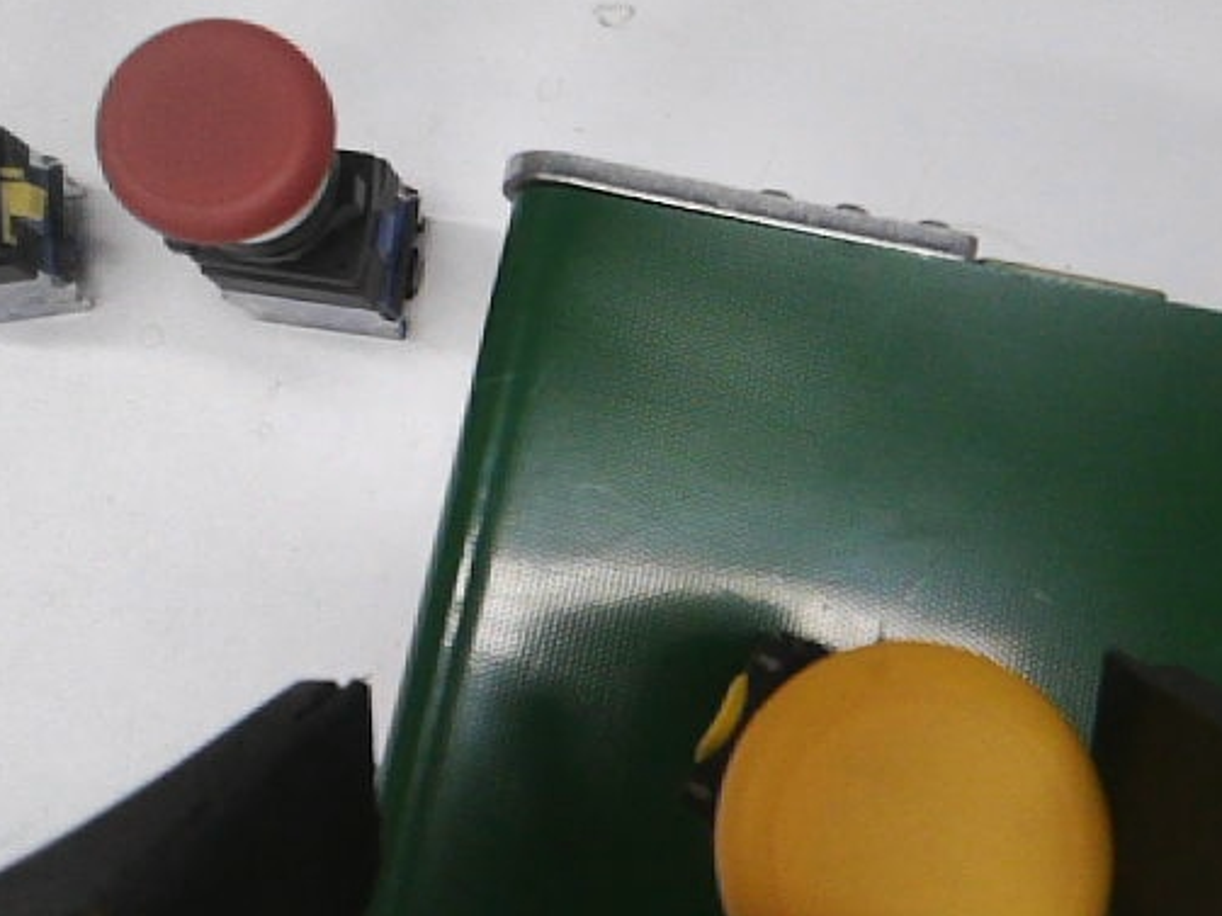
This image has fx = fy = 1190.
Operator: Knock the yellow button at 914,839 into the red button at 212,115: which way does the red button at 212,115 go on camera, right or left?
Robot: left
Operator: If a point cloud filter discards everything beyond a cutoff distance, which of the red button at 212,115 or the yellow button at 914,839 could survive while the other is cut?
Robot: the yellow button
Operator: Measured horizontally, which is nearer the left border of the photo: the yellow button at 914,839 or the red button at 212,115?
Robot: the red button
